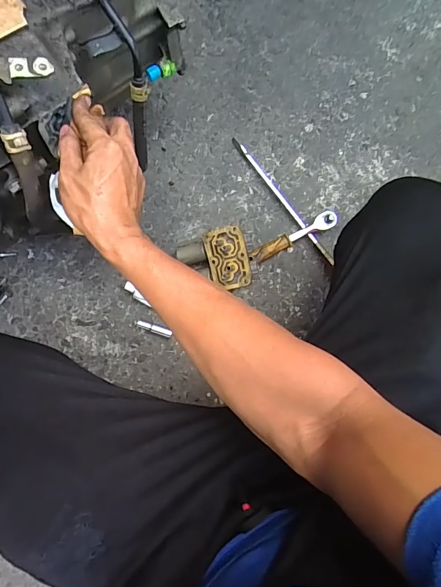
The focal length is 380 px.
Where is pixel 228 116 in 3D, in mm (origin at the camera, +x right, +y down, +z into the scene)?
(15, -319, 691)

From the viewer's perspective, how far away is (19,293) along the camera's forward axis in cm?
66.4

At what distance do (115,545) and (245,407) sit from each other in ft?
0.625

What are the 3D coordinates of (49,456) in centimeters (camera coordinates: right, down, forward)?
(-16.7, 15.9, 37.2)

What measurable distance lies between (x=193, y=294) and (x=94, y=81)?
1.124 feet

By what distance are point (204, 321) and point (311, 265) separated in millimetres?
426

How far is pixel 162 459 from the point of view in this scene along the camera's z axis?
0.395 metres

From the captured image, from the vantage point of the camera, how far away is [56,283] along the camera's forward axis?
0.672 meters

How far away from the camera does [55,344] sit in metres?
0.670

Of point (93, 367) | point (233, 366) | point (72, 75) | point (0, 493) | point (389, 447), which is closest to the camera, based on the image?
point (389, 447)

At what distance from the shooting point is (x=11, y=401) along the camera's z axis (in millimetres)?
385

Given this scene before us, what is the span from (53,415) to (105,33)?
1.348 feet

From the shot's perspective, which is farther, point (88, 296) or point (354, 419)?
point (88, 296)

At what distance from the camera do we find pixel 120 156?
357 mm

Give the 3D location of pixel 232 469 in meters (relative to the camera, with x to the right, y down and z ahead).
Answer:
(0.012, 0.180, 0.391)

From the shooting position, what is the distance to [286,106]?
69.2cm

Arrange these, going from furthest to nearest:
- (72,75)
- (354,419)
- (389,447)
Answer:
(72,75) → (354,419) → (389,447)

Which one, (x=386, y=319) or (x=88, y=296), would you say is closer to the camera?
(x=386, y=319)

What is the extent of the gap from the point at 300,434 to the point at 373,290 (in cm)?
19.5

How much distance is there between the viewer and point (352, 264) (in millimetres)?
458

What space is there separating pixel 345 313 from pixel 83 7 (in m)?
0.428

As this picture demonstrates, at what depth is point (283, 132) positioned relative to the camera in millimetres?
694

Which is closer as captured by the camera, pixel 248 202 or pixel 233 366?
pixel 233 366
